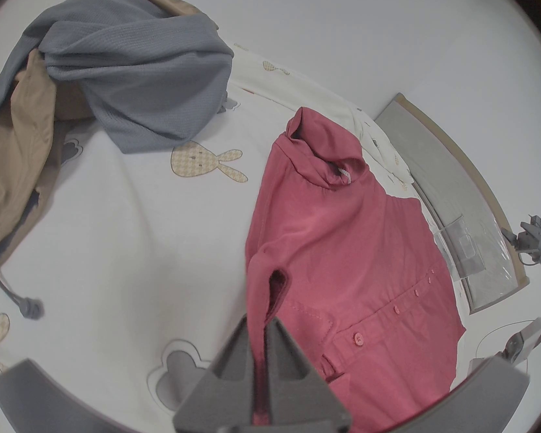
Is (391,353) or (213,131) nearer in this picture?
(391,353)

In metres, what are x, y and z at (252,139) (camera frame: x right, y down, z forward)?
(-0.024, -0.108, 0.226)

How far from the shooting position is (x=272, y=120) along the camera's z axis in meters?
0.306

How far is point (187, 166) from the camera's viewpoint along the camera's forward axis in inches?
5.77

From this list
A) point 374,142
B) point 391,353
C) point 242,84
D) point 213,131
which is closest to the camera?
point 391,353

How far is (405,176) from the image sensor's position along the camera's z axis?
2.087 ft

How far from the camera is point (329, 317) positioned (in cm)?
11.5

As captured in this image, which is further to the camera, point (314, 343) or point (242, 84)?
point (242, 84)

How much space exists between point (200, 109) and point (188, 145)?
4.1cm

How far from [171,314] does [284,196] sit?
146mm

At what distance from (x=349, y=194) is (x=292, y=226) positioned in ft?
0.436

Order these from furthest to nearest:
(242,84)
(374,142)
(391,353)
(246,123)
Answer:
(374,142) > (242,84) > (246,123) > (391,353)

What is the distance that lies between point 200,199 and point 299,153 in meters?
0.140

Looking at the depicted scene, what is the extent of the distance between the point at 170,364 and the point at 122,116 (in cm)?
19.8

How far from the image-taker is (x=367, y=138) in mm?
540

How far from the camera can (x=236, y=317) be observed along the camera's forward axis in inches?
3.72

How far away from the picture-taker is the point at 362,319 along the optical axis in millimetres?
130

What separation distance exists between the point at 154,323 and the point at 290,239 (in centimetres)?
10.9

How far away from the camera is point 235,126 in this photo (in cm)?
23.0

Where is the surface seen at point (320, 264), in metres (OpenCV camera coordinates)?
(0.045, 0.042, 0.143)

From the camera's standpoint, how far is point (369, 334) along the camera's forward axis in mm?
121

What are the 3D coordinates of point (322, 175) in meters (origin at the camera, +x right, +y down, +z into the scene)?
(0.071, -0.055, 0.223)

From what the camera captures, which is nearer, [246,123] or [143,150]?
[143,150]
